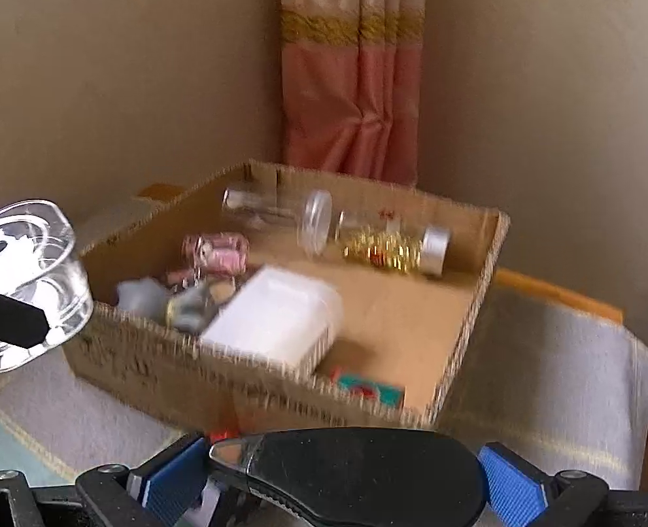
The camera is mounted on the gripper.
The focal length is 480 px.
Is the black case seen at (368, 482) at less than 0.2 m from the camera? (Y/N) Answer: Y
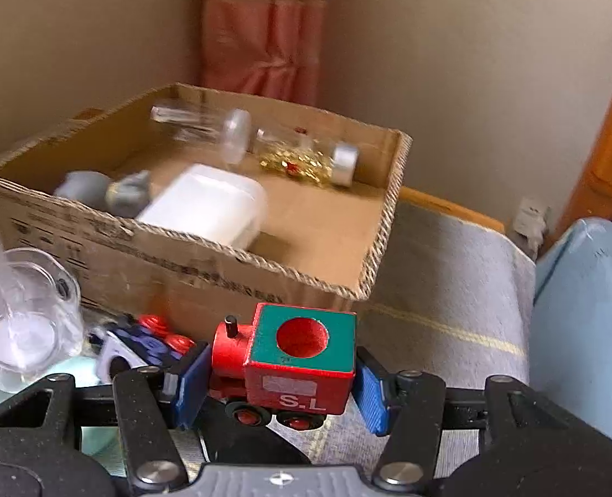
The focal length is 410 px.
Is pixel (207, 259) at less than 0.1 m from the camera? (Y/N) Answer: N
